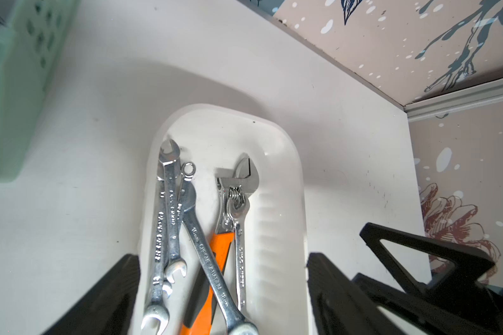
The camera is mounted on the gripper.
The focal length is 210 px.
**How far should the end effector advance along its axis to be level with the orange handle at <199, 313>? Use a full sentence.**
Only counting the approach direction, the orange handle at <199, 313> is forward of the fingertip plane by 4.9 centimetres.

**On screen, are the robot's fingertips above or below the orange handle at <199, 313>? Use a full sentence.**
In the shot, the robot's fingertips are above the orange handle at <199, 313>.

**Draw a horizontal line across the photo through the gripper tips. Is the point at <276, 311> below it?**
Yes.

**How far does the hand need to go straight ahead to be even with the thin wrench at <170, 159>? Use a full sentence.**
Projected onto the approach axis, the distance from the fingertips to the thin wrench at <170, 159> comes to 12.6 centimetres.

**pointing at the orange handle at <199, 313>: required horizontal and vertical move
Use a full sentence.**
The horizontal and vertical correction to target the orange handle at <199, 313> is 2.3 centimetres to the left and 14.0 centimetres down.

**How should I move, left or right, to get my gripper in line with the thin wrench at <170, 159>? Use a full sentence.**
The lateral correction needed for the thin wrench at <170, 159> is to the left.

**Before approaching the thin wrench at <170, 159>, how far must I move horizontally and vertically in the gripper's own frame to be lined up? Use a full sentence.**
In the gripper's frame, pointing the fingers straight at the thin wrench at <170, 159> calls for a shift of 5.6 centimetres to the left and 2.7 centimetres down.

